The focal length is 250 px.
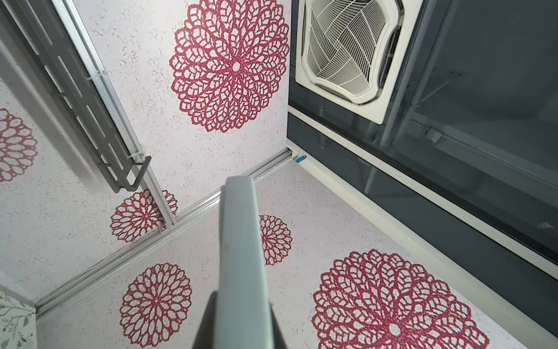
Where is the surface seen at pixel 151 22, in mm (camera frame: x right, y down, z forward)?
(-265, -298, 471)

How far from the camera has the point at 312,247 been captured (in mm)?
803

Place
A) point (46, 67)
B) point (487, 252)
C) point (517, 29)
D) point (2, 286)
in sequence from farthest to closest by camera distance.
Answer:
point (487, 252) → point (517, 29) → point (2, 286) → point (46, 67)

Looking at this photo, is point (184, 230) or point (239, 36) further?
point (184, 230)

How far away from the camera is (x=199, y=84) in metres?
0.62

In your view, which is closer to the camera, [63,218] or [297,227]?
[63,218]

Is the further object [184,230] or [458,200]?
[458,200]

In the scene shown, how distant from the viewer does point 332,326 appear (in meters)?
0.67

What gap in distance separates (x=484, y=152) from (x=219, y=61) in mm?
2102

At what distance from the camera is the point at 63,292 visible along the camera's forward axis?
65.8 cm

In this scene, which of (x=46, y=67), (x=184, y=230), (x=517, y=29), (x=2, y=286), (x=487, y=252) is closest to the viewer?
(x=46, y=67)

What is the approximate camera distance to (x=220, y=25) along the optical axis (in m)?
0.57

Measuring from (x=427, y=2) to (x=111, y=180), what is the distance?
1.82 meters

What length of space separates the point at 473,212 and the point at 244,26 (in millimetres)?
1876

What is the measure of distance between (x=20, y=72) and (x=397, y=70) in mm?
1929

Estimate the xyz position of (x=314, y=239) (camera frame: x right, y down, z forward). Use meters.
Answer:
(0.103, 0.189, 0.821)

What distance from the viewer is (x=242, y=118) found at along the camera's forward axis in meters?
0.79

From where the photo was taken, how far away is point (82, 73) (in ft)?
1.34

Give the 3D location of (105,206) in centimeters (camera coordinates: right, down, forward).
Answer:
(-47.9, 8.3, 62.4)

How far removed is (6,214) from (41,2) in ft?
1.45

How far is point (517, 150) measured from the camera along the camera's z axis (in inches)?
77.26

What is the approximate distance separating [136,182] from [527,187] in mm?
2421

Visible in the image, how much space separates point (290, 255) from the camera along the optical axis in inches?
30.81
